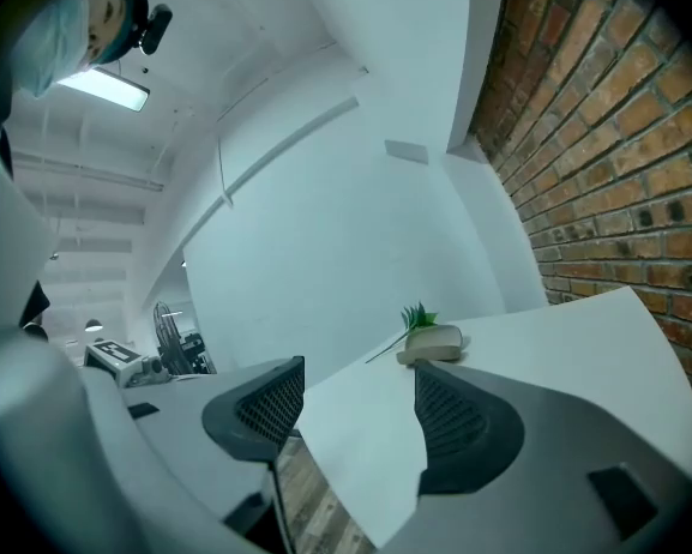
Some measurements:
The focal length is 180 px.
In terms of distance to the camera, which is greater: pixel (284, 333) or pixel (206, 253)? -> Pixel (206, 253).
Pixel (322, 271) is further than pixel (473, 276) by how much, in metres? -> 0.274 metres.
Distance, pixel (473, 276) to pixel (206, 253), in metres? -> 2.033 metres.
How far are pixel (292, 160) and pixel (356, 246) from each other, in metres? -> 0.775 metres.
